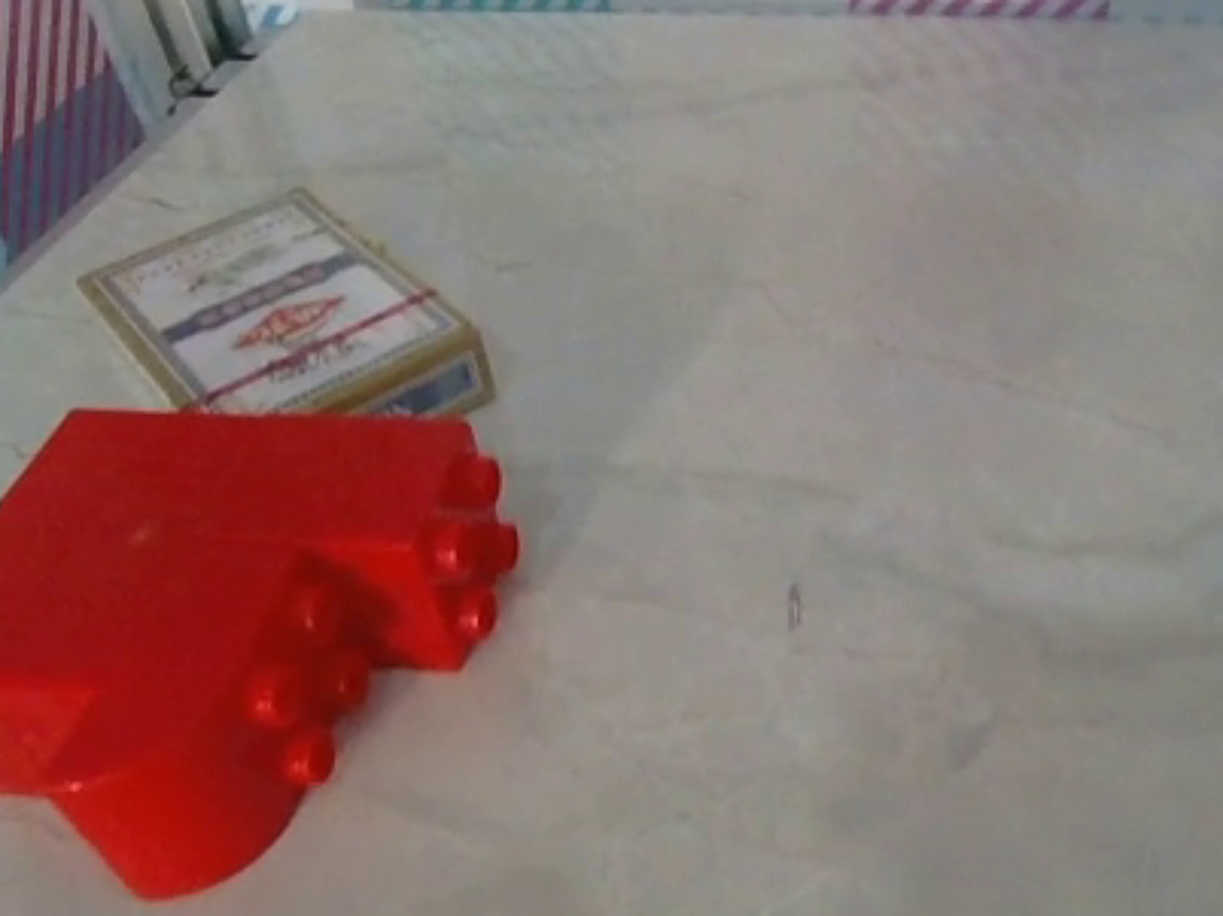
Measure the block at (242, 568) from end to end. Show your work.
Actual size: about 7.9 cm
Edges: (53, 805), (363, 418)
Apparent size = sqrt((363 - 53)^2 + (805 - 418)^2) = 496 px
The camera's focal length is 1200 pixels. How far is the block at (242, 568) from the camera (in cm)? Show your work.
Distance from the camera = focal length * actual size / apparent size = 1200 * 7.9 / 496 = 19.1 cm
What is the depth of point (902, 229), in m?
0.30
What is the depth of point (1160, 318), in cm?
26.6
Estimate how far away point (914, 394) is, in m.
0.25
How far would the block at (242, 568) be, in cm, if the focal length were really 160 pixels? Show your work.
Distance from the camera = focal length * actual size / apparent size = 160 * 7.9 / 496 = 2.5 cm
